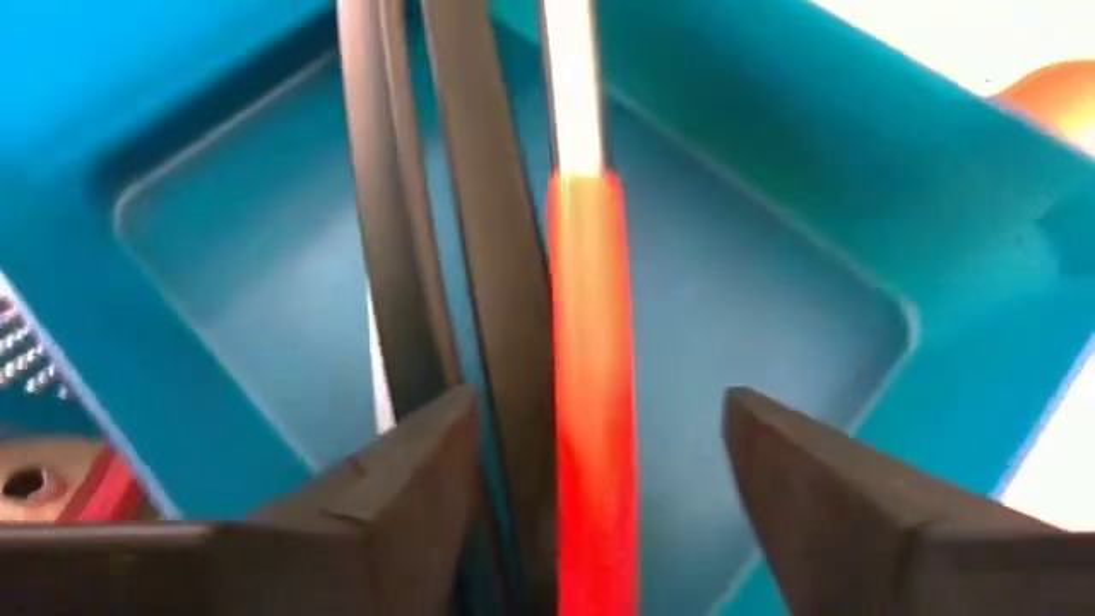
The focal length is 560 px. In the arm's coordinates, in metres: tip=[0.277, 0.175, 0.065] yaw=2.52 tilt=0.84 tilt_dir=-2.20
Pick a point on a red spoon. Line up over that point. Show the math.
Red spoon: pixel (589, 344)
Where the gripper would land: (602, 415)
Offset right in the image ≈ -0.002 m
Offset up in the image ≈ 0.013 m
Image right, in the arm's axes = (cos(yaw), sin(yaw)) = (cos(2.52), sin(2.52)) = (-0.813, 0.582)
Image up, in the arm's axes = (-sin(yaw), cos(yaw)) = (-0.582, -0.813)
Move = offset right × image right + offset up × image up = -0.002 × (-0.813, 0.582) + 0.013 × (-0.582, -0.813) = (-0.006, -0.012) m
New position = tip + move = (0.277, 0.175) + (-0.006, -0.012) = (0.271, 0.163) m
Length of the move = √((-0.006)² + (-0.012)²) = 0.013 m
Already lined up (within 0.02 m)? 0.013 < 0.02, so yes
